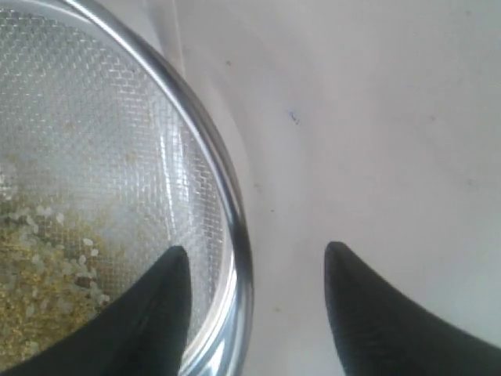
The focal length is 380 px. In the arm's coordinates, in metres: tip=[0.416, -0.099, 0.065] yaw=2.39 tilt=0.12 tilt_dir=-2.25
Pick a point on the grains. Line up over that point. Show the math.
Grains: at (38, 273)
Spot straight below the gripper: (252, 214)
Offset right in the image ≈ -0.093 m
Offset up in the image ≈ -0.024 m
Image right, in the arm's axes = (cos(yaw), sin(yaw)) = (cos(2.39), sin(2.39)) = (-0.731, 0.683)
Image up, in the arm's axes = (-sin(yaw), cos(yaw)) = (-0.683, -0.731)
Move = offset right × image right + offset up × image up = -0.093 × (-0.731, 0.683) + (-0.024) × (-0.683, -0.731) = (0.084, -0.046) m
New position = tip + move = (0.416, -0.099) + (0.084, -0.046) = (0.500, -0.145) m
Length of the move = √(0.084² + (-0.046)²) = 0.096 m
Lined up before moving (within 0.02 m)? 0.096 ≥ 0.02, so no
